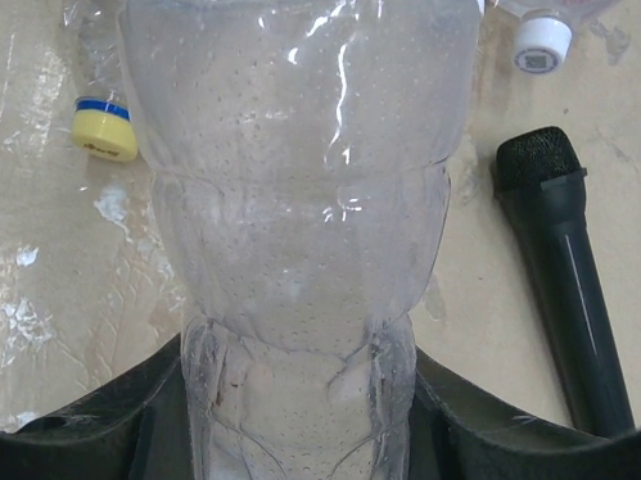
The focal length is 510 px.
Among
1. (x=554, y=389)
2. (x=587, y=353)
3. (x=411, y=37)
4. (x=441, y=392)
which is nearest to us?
(x=411, y=37)

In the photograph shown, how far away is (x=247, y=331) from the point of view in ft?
0.249

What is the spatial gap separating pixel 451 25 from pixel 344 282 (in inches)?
1.54

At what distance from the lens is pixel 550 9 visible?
32.7cm

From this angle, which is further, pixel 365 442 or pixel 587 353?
pixel 587 353

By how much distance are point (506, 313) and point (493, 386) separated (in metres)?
0.047

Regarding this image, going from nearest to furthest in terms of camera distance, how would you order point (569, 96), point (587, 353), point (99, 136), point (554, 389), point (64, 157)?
1. point (99, 136)
2. point (64, 157)
3. point (587, 353)
4. point (554, 389)
5. point (569, 96)

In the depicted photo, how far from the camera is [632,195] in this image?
37.2cm

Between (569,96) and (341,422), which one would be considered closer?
(341,422)

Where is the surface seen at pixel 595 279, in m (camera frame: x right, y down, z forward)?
(0.164, 0.024, 0.306)

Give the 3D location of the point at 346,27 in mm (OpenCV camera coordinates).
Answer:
(3, -26, 64)

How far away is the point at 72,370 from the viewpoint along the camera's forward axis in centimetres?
23.3

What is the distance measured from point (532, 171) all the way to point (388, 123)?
25.1 centimetres

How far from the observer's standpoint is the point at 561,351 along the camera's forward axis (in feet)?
1.031

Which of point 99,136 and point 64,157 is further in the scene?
point 64,157

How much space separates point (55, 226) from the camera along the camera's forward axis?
239 mm

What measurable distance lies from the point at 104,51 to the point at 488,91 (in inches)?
9.21

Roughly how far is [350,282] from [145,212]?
0.204 meters

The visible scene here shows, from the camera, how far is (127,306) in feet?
0.806

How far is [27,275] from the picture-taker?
23.2 centimetres

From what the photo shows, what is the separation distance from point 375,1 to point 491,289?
281 mm

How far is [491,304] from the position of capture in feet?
1.045

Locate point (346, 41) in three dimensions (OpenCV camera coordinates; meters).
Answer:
(0.003, -0.025, 0.065)
